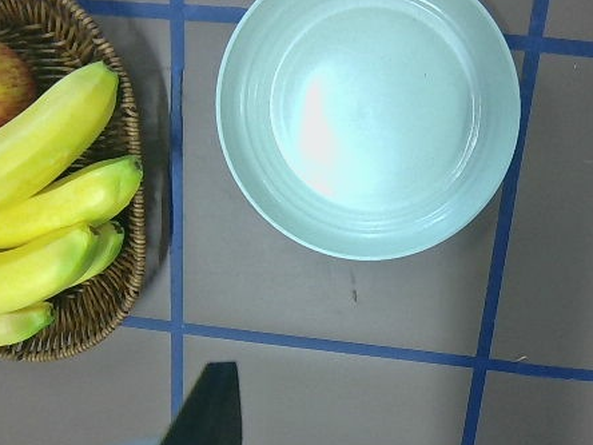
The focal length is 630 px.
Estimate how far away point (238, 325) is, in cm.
48.8
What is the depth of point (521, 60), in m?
0.412
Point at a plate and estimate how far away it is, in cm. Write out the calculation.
Location: (367, 106)
Opposite edges: (217, 106), (518, 106)
Apparent size = 518 − 217 = 301 px
Physical size ≈ 19.6 cm
Distance from the camera = focal length × physical size / apparent size = 630 × 19.6 / 301 = 41.0 cm
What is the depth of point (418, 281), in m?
0.465
